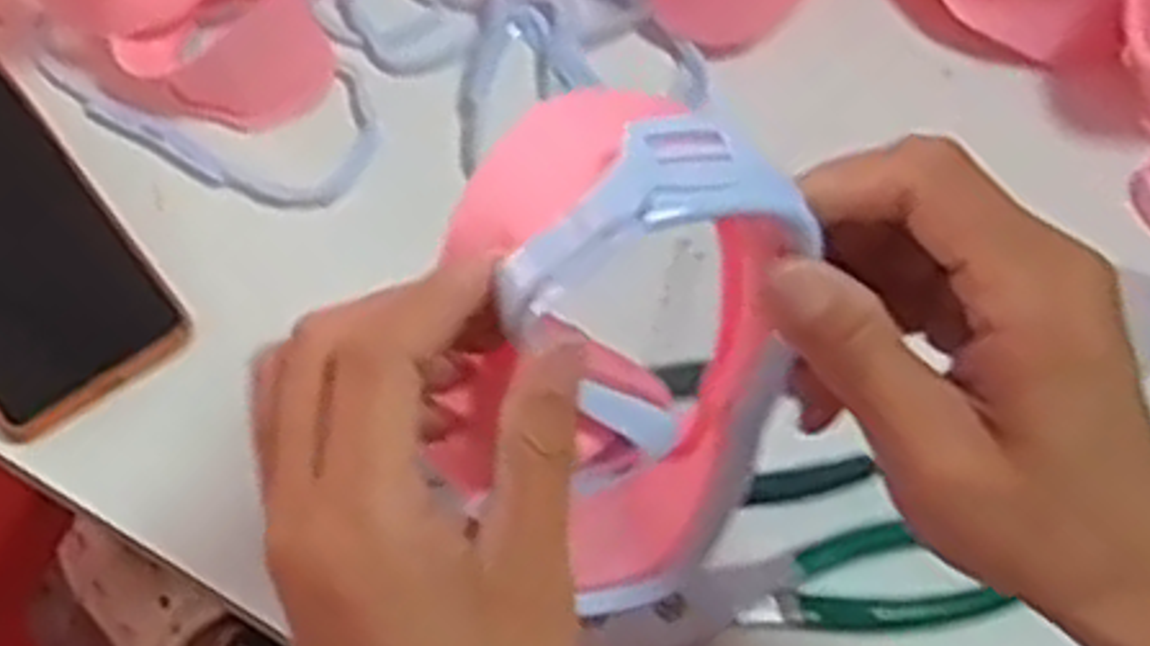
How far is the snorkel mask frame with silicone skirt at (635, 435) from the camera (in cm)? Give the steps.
Edges: (598, 86), (598, 622)
Physical span ~ 13.5 cm
Apparent span = 622 - 86 = 536 px
Focal length ~ 1490 px
Depth = focal length * physical span / apparent span = 1490 * 13.5 / 536 = 37.5 cm
